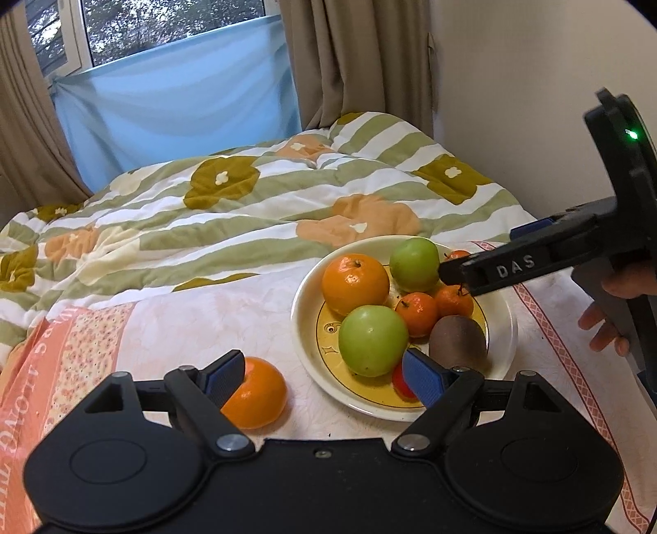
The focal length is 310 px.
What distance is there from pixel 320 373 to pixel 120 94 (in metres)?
1.504

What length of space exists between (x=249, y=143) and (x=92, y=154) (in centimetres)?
81.6

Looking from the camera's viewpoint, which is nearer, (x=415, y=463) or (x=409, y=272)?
(x=415, y=463)

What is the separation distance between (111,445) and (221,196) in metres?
0.853

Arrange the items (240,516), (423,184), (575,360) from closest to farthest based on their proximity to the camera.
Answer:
(240,516) → (575,360) → (423,184)

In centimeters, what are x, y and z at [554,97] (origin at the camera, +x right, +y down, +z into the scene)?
(66.0, -53.7, 56.3)

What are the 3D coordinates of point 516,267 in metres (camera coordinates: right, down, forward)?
(0.099, -0.009, 0.136)

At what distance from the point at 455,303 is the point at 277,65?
1.357 m

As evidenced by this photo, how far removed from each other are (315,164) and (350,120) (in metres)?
0.284

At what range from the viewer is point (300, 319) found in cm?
26.0

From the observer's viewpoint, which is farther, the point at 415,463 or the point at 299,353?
the point at 299,353

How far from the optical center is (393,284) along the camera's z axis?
12.10 inches

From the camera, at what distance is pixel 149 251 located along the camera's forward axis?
2.270 feet

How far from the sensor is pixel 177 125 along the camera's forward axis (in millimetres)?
1146

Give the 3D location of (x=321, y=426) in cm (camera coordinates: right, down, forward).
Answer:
(-0.3, 10.8, 21.9)

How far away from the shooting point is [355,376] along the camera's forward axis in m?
0.242

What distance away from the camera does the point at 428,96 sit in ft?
3.720

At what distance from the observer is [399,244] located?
31.7 centimetres

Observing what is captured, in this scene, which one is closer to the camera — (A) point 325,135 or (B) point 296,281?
(B) point 296,281

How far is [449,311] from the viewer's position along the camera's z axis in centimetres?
24.7

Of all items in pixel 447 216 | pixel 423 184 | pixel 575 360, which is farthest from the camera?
pixel 423 184

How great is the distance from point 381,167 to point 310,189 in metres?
0.213

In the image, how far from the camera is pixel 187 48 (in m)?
0.932
